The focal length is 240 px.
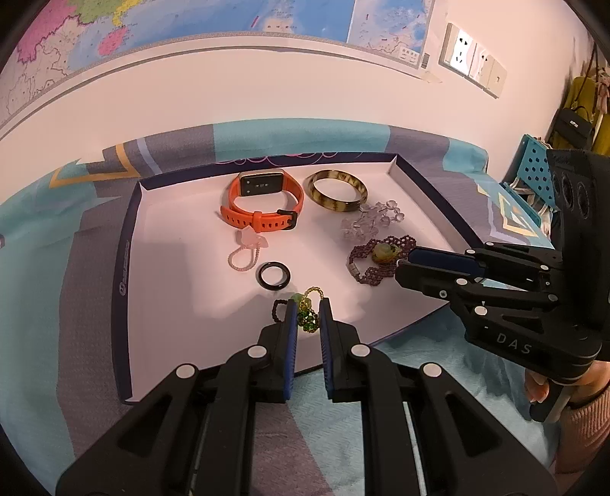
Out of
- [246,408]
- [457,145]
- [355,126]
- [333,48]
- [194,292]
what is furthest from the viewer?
[457,145]

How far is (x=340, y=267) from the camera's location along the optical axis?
0.178 meters

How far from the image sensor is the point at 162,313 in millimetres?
130

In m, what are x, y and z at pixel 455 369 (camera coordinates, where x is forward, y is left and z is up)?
(0.132, -0.112, -0.092)

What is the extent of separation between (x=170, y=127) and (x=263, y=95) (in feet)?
0.384

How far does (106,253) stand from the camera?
0.149 meters

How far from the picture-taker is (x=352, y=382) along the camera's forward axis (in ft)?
0.217

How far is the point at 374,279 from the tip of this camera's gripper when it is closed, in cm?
6.8

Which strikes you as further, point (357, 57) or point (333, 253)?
point (357, 57)

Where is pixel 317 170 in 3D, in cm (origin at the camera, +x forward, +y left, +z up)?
(24.3, -1.2, 8.2)

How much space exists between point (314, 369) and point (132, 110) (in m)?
0.308

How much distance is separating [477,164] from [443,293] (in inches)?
20.44

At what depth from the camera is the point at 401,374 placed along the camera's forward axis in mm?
70

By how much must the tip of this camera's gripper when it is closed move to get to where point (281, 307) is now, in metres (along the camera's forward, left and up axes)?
(0.017, 0.016, -0.005)

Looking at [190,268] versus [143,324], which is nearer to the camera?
[143,324]

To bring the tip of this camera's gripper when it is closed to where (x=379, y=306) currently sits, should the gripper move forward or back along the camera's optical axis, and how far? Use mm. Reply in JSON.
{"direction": "forward", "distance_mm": 30}

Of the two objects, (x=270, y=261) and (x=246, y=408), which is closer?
(x=246, y=408)

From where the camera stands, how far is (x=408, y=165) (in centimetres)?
25.6

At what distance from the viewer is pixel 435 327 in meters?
0.155

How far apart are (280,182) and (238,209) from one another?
0.055 m

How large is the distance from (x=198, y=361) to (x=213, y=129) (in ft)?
0.771

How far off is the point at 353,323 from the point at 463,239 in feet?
0.503

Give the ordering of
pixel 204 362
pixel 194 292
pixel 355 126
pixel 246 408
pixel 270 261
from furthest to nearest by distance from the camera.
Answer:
pixel 355 126 > pixel 270 261 > pixel 194 292 > pixel 204 362 > pixel 246 408

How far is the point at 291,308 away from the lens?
4.41 inches

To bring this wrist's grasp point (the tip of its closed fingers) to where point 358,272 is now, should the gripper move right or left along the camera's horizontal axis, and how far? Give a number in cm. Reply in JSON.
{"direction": "right", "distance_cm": 4.0}

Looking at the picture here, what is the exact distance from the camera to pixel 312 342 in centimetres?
13.7

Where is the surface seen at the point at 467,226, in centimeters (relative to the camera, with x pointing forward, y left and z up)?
(19.8, -16.5, 2.0)
